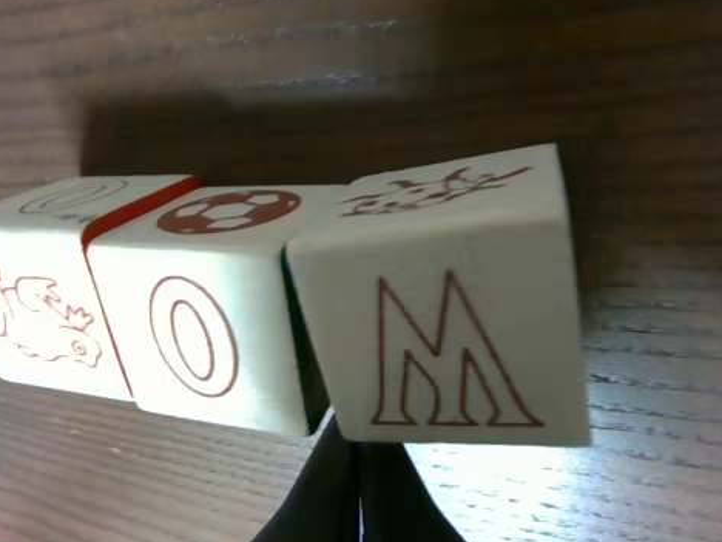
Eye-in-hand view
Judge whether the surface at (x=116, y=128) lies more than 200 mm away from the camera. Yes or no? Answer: No
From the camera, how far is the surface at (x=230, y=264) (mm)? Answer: That's 61 mm.
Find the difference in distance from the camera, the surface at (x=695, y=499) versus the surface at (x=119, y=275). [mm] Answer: It's 20 mm deeper.
